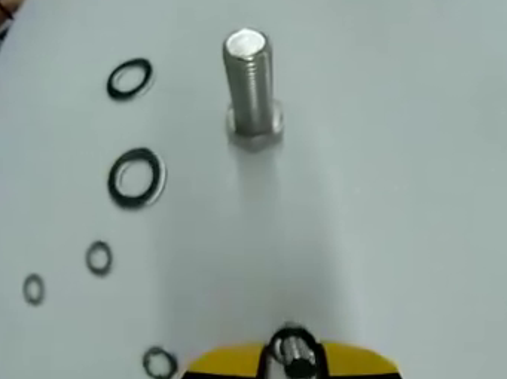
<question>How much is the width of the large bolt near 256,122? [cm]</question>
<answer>1.9 centimeters</answer>
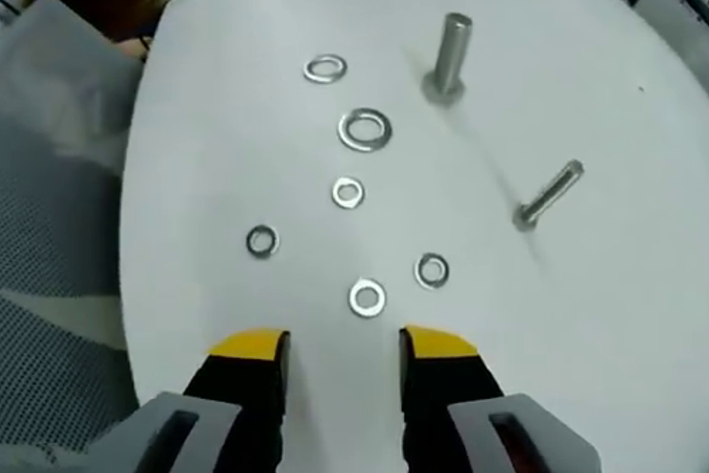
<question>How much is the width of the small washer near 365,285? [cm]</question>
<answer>1.8 centimeters</answer>
